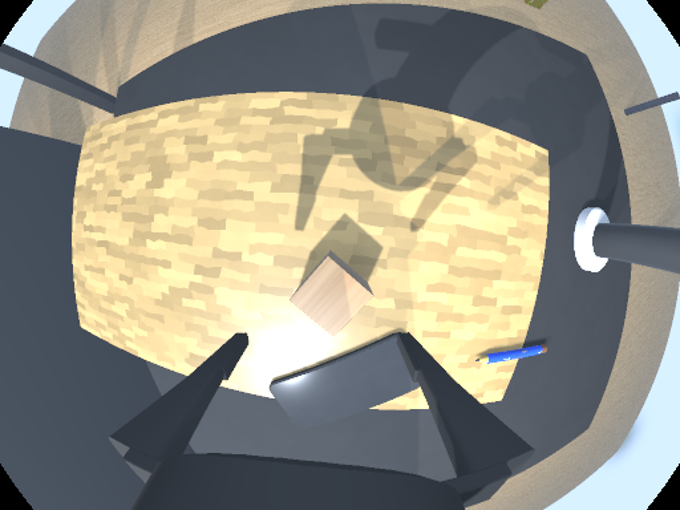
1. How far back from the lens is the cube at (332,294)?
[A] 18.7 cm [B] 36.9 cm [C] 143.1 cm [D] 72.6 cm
A
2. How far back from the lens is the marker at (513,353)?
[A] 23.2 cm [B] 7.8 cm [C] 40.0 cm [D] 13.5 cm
A
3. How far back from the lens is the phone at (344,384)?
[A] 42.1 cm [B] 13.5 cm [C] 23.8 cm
C
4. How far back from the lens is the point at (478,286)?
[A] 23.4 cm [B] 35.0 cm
A
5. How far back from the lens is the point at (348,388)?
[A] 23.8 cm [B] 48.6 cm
A
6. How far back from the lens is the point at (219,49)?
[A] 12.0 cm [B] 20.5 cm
B
